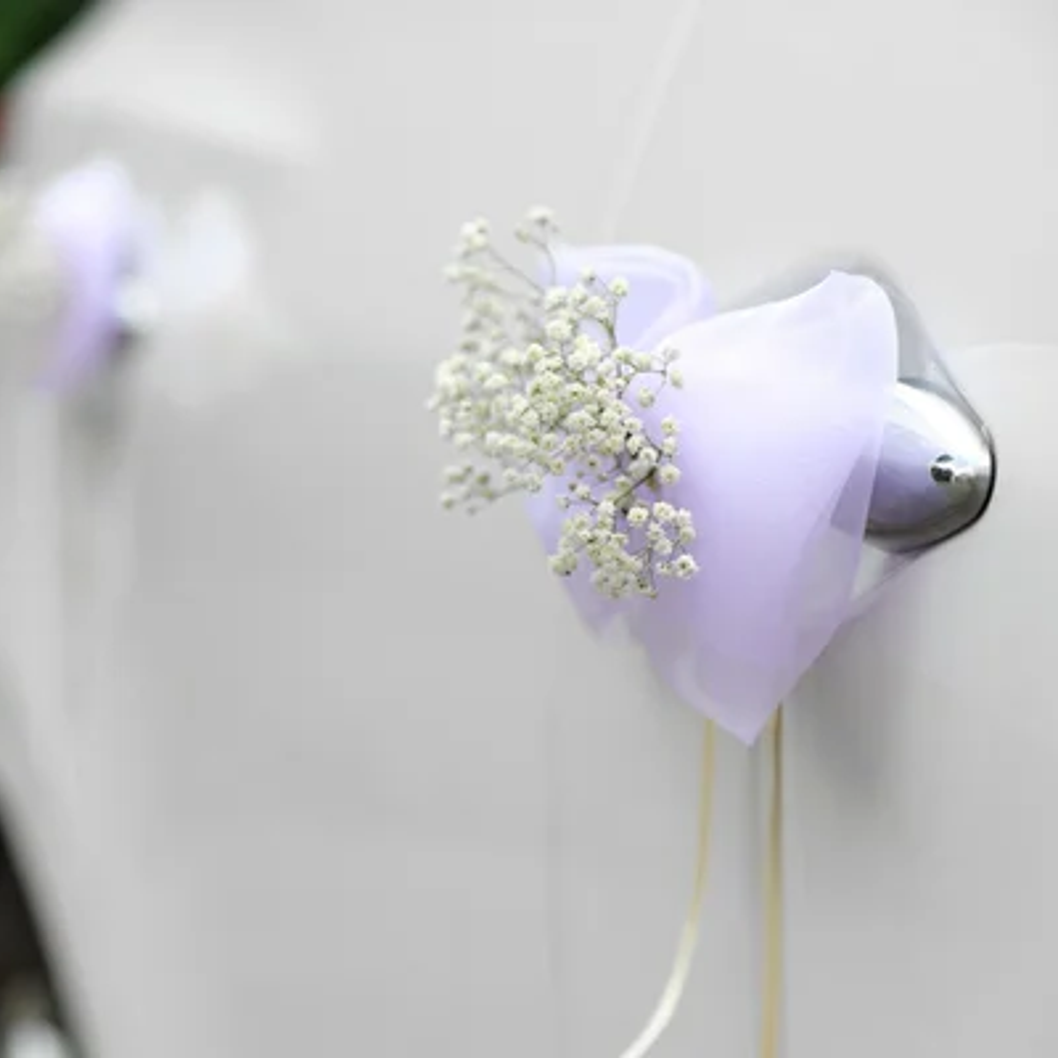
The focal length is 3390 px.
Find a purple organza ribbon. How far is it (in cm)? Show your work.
Position in the image: (752, 482)
Opposite edges: (731, 731), (773, 302)
Size in pixels = √((773 − 731)² + (731 − 302)²) = 431 px
Actual size ≈ 13.8 cm
Depth = focal length × actual size / size in pixels = 3390 × 13.8 / 431 = 108.5 cm
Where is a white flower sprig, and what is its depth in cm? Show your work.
Position in the image: (564, 413)
Opposite edges: (469, 223), (654, 593)
Size in pixels = √((654 − 469)² + (593 − 223)²) = 414 px
Actual size ≈ 13.6 cm
Depth = focal length × actual size / size in pixels = 3390 × 13.6 / 414 = 111.4 cm
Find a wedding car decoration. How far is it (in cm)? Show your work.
Position in the image: (675, 450)
Opposite edges: (464, 234), (839, 625)
Size in pixels = √((839 − 464)² + (625 − 234)²) = 542 px
Actual size ≈ 17.6 cm
Depth = focal length × actual size / size in pixels = 3390 × 17.6 / 542 = 110.1 cm
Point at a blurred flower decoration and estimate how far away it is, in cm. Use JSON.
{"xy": [64, 265], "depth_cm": 177.3}
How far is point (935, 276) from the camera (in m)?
1.06
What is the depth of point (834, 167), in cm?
110.0
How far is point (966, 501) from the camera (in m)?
1.03
